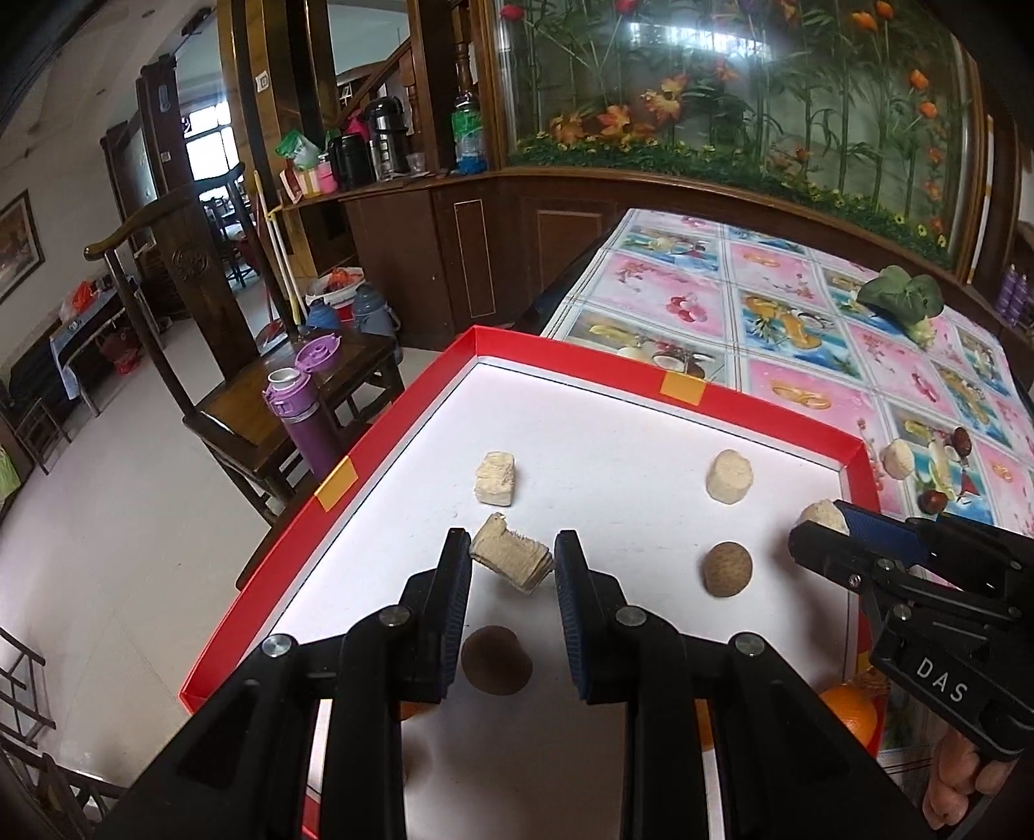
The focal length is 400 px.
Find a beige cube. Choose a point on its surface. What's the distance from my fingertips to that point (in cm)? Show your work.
Where the fingertips would meet: at (512, 541), depth ≈ 13.1 cm
Beige cube: at (495, 479), depth ≈ 17.5 cm
Forward = object depth − fingertip depth = 17.5 − 13.1 = 4.4 cm
Right of the fingertips ≈ -0.8 cm
Down from the fingertips ≈ -1.6 cm
Distance = √(forward² + right² + down²) = √(4.4² + (-0.8)² + (-1.6)²) = 4.7 cm
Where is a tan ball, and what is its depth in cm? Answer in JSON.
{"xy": [726, 568], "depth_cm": 13.8}
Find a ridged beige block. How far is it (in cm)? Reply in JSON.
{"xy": [515, 566], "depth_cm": 11.0}
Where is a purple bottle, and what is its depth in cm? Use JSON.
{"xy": [303, 414], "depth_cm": 43.7}
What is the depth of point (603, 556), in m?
0.166
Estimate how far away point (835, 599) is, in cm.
13.7
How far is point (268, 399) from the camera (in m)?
0.409
